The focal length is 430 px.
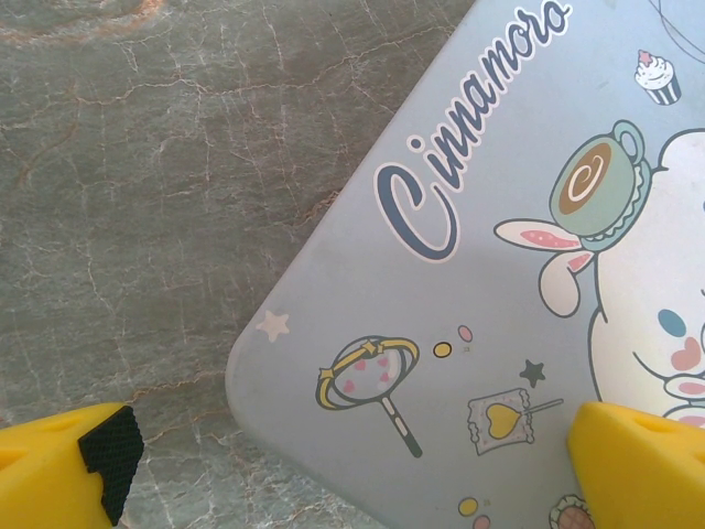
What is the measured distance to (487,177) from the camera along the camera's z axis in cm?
9.9

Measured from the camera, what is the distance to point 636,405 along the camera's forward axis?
9.6 centimetres

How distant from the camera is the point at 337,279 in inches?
3.42

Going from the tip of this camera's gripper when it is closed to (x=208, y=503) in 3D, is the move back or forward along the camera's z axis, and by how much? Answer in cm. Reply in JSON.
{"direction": "forward", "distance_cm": 4.8}

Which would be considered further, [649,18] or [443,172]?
[649,18]

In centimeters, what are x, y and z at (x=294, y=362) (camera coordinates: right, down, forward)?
(-1.0, 1.8, 8.2)

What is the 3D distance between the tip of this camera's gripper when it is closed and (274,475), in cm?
7.0

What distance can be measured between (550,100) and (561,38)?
0.76 inches

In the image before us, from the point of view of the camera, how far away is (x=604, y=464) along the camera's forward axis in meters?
0.083

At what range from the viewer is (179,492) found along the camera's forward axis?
0.140m

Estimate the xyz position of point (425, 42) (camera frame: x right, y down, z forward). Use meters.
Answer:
(0.036, -0.101, 0.195)

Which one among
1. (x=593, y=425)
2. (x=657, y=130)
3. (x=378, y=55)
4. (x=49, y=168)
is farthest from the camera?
(x=378, y=55)

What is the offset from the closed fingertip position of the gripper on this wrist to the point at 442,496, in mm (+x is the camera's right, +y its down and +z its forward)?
(17, 10, -10)

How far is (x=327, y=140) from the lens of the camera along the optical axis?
0.576 ft

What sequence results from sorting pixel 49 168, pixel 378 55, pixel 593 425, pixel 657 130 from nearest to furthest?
pixel 593 425
pixel 657 130
pixel 49 168
pixel 378 55

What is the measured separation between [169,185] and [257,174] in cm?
3.2

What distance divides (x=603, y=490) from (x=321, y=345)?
6.2cm

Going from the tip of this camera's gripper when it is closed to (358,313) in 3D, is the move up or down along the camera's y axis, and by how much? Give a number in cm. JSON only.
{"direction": "up", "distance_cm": 2.5}

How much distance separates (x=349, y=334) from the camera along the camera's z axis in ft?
0.279

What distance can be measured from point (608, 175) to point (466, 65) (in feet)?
0.145

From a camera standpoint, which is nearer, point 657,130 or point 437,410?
point 437,410

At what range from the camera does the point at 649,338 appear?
100 mm

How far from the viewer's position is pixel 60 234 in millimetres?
149

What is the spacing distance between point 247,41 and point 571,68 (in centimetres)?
12.7

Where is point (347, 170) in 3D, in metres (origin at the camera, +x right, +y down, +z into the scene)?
(0.000, -0.038, 0.175)

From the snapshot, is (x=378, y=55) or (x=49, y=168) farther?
(x=378, y=55)
